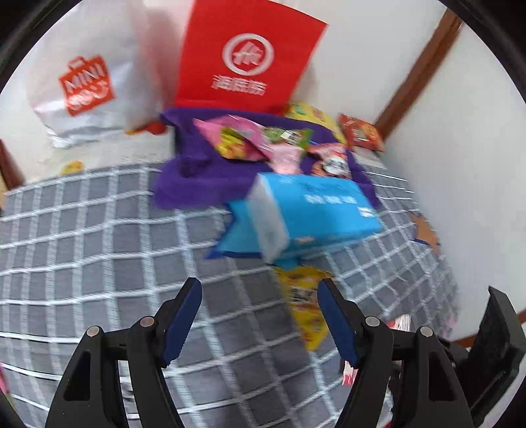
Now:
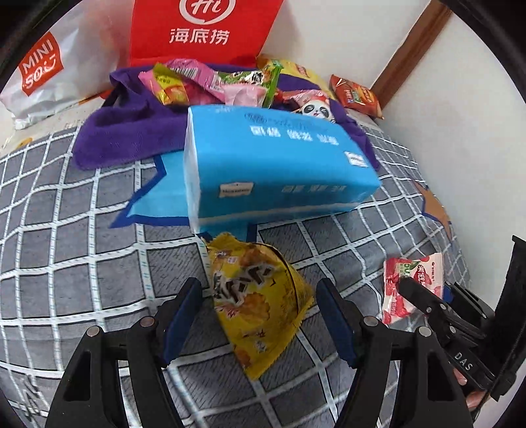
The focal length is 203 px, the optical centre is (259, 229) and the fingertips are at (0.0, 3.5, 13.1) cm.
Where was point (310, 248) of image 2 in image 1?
[334, 271]
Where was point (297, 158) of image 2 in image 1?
[333, 218]
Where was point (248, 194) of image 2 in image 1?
[310, 243]
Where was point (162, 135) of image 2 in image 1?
[232, 188]
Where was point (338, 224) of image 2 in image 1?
[352, 253]
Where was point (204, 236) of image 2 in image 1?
[275, 265]
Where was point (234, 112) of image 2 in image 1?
[293, 182]
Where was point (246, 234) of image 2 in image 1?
[297, 263]
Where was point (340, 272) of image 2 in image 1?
[354, 286]
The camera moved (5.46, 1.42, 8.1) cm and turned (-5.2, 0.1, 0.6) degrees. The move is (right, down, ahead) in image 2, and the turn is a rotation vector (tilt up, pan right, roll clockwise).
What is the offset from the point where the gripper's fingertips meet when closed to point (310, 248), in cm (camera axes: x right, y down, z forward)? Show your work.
In image 1: (334, 271)
Lens distortion: too large to triangulate
Estimated depth ~ 16.3 cm
Right of the camera = (x - centre x) * depth / focal length = (310 - 259) * 16.3 / 203 = 4.1 cm
Down from the camera = (y - centre y) * depth / focal length = (248 - 229) * 16.3 / 203 = 1.5 cm
From the fingertips = (right, down, depth) - fingertips = (4.1, 1.5, 16.3) - (0.0, 3.5, 13.1) = (4.1, -2.0, 3.2) cm
Between the fingers? no
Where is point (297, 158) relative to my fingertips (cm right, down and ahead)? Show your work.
In image 1: (333, 218)
Lens distortion: too large to triangulate
Estimated depth ~ 12.4 cm
Right of the camera ~ 2.4 cm
Down from the camera ~ -4.6 cm
From the fingertips = (right, down, depth) - fingertips = (2.4, -4.6, 12.4) - (0.0, 3.5, 13.1) = (2.4, -8.1, -0.7) cm
Between the fingers? no
